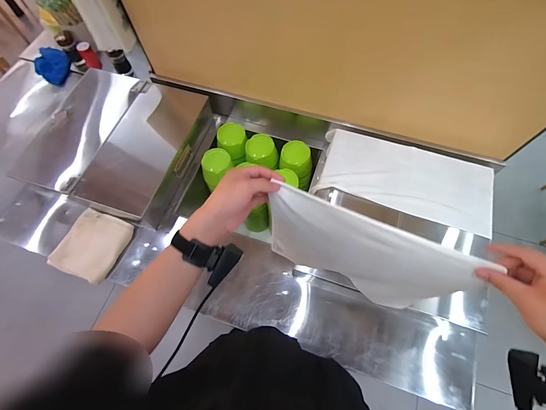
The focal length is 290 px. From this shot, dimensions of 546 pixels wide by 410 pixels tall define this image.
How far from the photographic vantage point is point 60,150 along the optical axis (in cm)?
106.5

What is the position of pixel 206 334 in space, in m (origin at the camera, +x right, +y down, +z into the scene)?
(-0.159, 0.310, 0.699)

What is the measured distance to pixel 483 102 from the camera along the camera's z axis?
723mm

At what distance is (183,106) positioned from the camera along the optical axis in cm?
97.3

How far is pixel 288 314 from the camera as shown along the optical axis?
0.750 metres

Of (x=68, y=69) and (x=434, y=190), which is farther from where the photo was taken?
(x=68, y=69)

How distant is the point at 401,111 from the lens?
820 millimetres

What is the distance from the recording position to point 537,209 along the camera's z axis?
171.0cm

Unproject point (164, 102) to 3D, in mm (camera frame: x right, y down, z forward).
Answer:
(-348, -329, 935)

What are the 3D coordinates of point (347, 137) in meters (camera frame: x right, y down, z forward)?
(0.217, -0.195, 0.846)

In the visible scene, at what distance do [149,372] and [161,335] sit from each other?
0.049 meters

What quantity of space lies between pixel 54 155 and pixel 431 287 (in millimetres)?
1237

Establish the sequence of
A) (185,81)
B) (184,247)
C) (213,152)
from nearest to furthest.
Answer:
(184,247) < (213,152) < (185,81)

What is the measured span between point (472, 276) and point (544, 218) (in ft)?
5.928

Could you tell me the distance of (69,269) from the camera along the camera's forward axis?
0.779m

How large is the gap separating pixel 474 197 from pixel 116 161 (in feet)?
3.256

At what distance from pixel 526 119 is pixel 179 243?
845 millimetres

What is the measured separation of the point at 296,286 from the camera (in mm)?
765

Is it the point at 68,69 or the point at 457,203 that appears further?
the point at 68,69

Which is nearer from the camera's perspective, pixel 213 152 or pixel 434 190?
pixel 434 190

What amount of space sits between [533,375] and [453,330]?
1.615ft

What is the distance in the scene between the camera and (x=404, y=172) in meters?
0.797

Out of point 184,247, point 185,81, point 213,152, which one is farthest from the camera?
point 185,81
